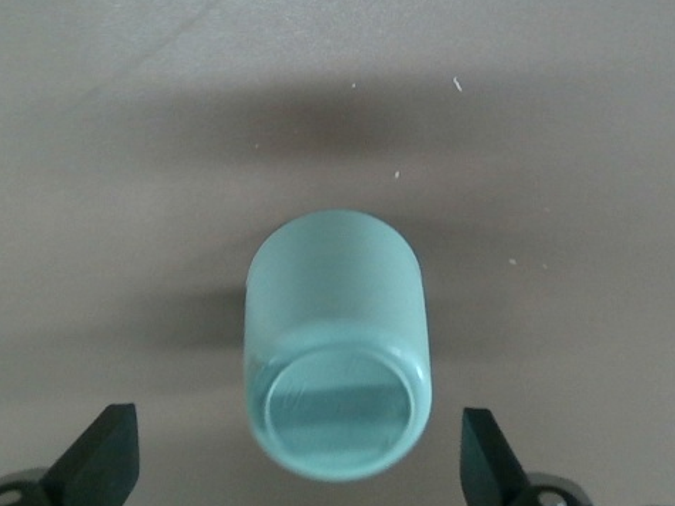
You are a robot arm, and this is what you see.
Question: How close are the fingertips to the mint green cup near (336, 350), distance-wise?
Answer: 1in, roughly.

